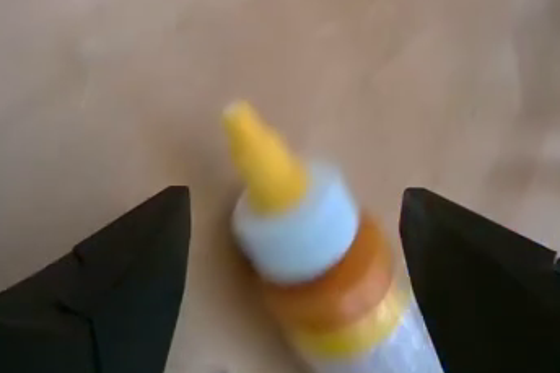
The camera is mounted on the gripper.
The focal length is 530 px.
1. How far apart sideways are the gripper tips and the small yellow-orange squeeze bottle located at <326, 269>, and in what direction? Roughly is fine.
right by 9 mm
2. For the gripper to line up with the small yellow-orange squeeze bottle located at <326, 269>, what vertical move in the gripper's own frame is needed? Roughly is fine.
down by 19 mm
